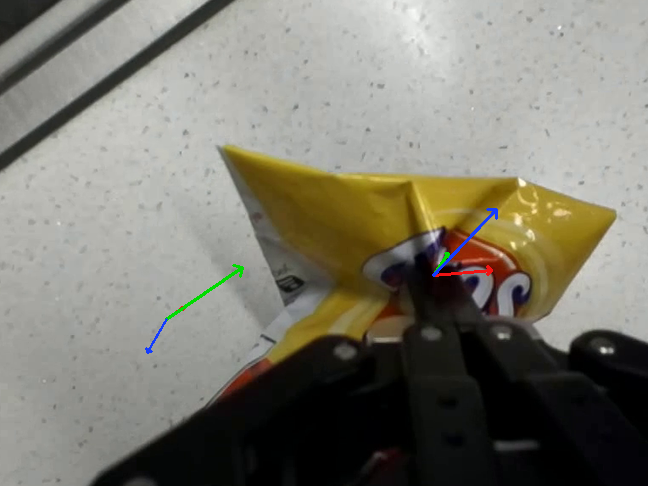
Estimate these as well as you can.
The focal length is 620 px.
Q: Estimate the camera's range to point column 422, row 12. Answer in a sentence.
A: I'd estimate 30.1 cm.
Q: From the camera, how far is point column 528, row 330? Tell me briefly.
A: Roughly 13.2 cm from the viewpoint.
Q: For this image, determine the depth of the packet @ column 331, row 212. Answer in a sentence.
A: It's about 17.1 cm away.
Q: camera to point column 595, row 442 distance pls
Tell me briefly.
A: Depth: 8.9 cm.
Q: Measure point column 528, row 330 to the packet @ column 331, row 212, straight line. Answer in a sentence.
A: The distance is about 6.3 cm.
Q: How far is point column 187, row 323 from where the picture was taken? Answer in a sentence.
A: I'd say 30.0 cm.
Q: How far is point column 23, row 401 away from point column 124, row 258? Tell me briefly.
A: Just about 8.6 cm.
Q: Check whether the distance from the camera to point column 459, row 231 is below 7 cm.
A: no
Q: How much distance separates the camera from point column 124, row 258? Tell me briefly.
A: Approximately 30.0 cm.
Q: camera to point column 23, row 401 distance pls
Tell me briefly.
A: 30.1 cm.
